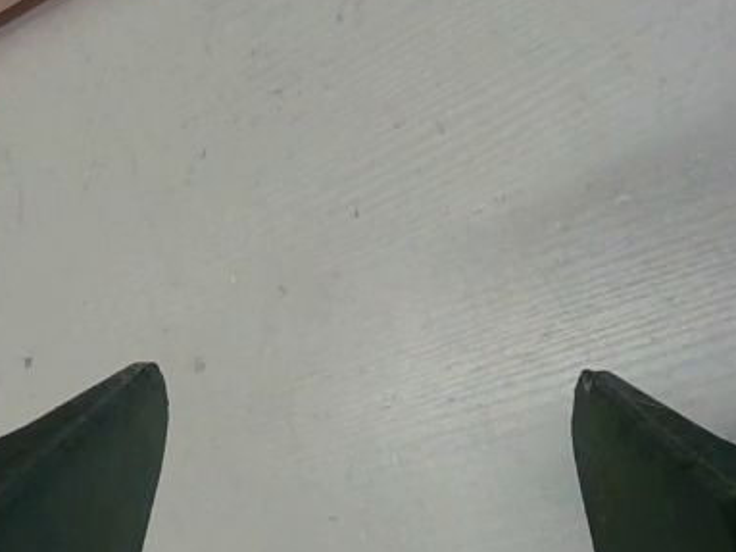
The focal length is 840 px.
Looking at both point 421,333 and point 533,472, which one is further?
point 421,333

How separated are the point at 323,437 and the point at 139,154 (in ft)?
0.452

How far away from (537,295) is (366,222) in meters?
0.063

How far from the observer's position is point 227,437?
0.291 metres

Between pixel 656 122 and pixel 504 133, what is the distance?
0.045 meters

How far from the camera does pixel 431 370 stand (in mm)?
254

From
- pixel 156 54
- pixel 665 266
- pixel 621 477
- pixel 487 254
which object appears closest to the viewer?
pixel 621 477

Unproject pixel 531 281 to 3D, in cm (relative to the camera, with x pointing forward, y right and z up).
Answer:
(24.1, 4.7, -0.2)

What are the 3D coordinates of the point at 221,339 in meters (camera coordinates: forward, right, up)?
(0.297, -0.052, -0.023)

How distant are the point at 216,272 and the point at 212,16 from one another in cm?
9.8

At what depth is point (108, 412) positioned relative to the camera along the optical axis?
0.119 m

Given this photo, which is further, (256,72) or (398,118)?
(256,72)

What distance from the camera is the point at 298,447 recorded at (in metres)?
0.275

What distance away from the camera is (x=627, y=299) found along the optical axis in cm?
22.6

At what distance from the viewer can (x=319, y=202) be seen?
0.282 meters

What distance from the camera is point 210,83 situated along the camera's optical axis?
31.4cm

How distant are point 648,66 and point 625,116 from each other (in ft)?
0.049

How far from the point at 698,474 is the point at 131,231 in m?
0.271

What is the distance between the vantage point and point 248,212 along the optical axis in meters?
0.298

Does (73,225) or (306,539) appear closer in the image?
(306,539)

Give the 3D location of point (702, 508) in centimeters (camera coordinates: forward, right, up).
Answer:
(8.9, 3.6, -2.5)

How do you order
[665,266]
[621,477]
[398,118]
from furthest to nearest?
[398,118], [665,266], [621,477]

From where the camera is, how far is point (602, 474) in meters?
0.129
